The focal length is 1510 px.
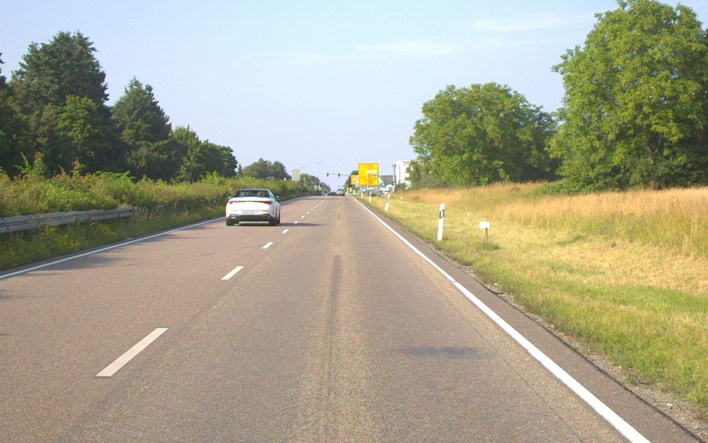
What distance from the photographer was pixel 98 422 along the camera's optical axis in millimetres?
9760

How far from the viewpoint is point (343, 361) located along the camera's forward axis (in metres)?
13.2

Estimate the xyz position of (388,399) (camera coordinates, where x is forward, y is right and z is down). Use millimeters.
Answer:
(10884, 247, 1273)

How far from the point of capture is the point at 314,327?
53.4 feet

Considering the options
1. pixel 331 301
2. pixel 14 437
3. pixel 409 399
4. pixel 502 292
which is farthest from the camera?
pixel 502 292

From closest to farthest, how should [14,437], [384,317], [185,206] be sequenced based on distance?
[14,437]
[384,317]
[185,206]

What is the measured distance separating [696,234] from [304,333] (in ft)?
56.9

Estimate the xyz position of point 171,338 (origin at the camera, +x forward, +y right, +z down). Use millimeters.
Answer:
(14819, -1789, 1140)

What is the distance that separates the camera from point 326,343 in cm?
1470

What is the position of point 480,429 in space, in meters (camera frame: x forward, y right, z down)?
(9.66, 0.81, 1.32)

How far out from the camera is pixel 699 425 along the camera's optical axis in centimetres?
1044

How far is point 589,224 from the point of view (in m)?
43.7

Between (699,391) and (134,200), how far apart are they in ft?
125

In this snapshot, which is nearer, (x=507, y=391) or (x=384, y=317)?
(x=507, y=391)

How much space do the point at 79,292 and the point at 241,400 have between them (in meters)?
11.0

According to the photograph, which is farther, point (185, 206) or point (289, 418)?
point (185, 206)

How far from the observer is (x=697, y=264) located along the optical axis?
1112 inches

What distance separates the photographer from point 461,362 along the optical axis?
43.6ft

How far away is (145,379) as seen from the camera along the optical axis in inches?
467

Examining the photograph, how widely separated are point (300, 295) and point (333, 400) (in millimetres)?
9952

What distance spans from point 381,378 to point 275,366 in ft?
3.57

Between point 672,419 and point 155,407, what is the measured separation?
3.56 metres

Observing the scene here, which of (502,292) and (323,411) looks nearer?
(323,411)
